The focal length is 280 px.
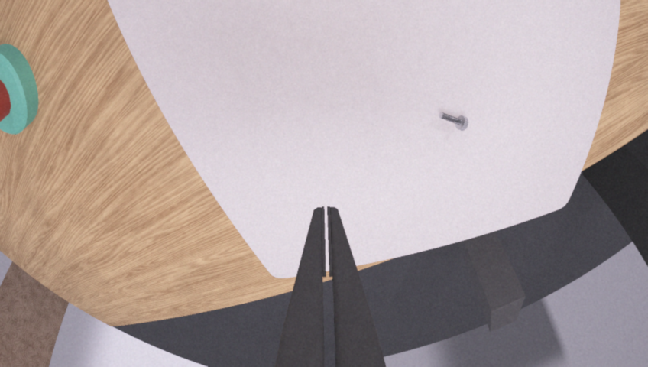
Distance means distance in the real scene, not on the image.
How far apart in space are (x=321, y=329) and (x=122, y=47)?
0.703 ft

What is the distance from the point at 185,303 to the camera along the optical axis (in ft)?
1.343

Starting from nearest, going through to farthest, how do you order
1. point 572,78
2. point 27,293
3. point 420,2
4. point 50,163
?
point 420,2, point 572,78, point 50,163, point 27,293

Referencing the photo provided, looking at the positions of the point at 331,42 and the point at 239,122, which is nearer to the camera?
the point at 331,42

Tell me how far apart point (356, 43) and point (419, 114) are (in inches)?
2.95

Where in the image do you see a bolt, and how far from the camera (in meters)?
(458, 121), 0.202 meters

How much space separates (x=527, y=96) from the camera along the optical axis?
195 mm

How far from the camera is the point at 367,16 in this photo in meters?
0.157

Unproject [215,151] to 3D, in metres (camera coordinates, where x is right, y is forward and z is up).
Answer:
(-0.087, 0.218, 0.026)

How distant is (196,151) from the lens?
216 mm

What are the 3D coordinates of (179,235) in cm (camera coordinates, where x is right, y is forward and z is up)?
(-16.1, 28.7, -5.8)

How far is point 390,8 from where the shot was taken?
15.3 centimetres

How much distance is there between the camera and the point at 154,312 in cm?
44.4

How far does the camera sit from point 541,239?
1.986 m

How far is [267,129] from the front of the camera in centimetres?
20.9

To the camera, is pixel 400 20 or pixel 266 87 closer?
pixel 400 20

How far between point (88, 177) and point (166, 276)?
18.8cm

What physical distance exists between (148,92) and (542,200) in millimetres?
433
